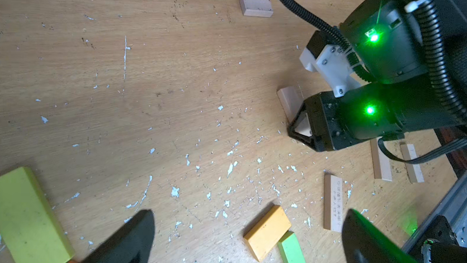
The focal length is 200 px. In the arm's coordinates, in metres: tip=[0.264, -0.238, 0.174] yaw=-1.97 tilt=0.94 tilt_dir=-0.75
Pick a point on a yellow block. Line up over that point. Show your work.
Yellow block: at (265, 231)
Spot straight below the gripper: (184, 204)
Error right in the picture ≈ 0.101 m
Error up in the picture ≈ -0.030 m
Picture right, in the arm's axes = (cos(yaw), sin(yaw)) = (cos(-1.97), sin(-1.97)) = (-0.389, -0.921)
Picture up, in the arm's axes = (-sin(yaw), cos(yaw)) = (0.921, -0.389)
Move = error right × picture right + error up × picture up = 0.101 × (-0.389, -0.921) + (-0.030) × (0.921, -0.389) = (-0.067, -0.081) m
Target = tip + move = (0.264, -0.238) + (-0.067, -0.081) = (0.197, -0.319) m
Distance to move = √((-0.067)² + (-0.081)²) = 0.105 m
Lined up before the move (within 0.02 m)? 0.105 ≥ 0.02, so no
